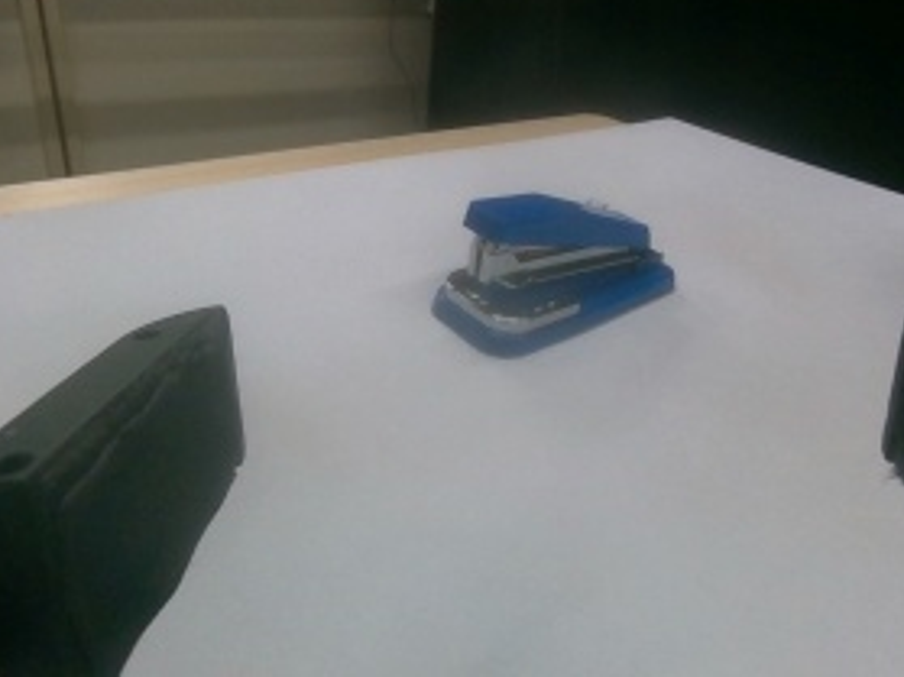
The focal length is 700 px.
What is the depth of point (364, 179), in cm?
47.4
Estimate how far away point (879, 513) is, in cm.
24.6
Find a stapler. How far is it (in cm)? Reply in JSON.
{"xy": [565, 267], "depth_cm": 33.4}
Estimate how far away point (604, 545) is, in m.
0.218
